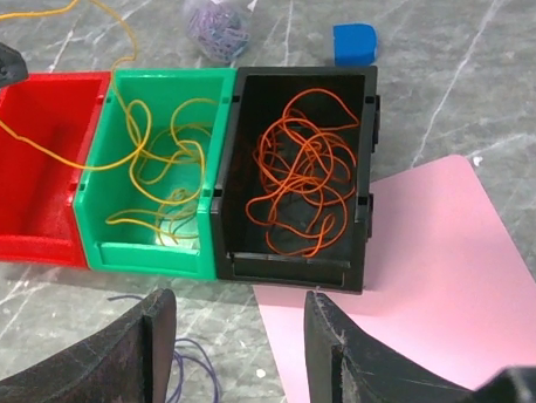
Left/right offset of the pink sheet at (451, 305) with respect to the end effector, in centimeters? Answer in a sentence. The TCP must translate sideways to align with the pink sheet at (451, 305), by 16.1cm to the right.
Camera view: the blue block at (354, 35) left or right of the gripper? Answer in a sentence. Measured against the claw, the blue block at (354, 35) lies right.
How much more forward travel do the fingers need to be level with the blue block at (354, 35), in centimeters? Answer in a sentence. To be level with the blue block at (354, 35), the gripper must still advance 39.9cm.
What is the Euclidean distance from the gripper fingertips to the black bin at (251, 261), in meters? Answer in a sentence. The straight-line distance between the gripper tips and the black bin at (251, 261) is 0.263m.
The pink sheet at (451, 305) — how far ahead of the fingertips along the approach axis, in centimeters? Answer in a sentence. The gripper's remaining advance to be level with the pink sheet at (451, 305) is 14.4cm.
